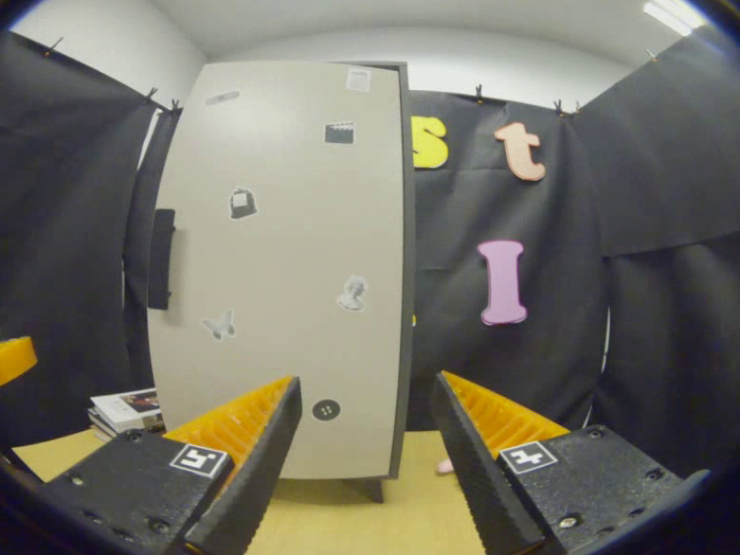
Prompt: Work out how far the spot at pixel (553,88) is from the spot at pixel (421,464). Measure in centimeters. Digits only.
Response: 180.8

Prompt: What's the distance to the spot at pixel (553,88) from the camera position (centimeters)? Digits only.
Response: 99.5

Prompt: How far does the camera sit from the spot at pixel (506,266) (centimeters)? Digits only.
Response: 96.0

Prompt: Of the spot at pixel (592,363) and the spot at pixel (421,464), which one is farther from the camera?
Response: spot at pixel (592,363)

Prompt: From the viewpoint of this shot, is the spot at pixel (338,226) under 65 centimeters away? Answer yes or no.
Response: Yes.

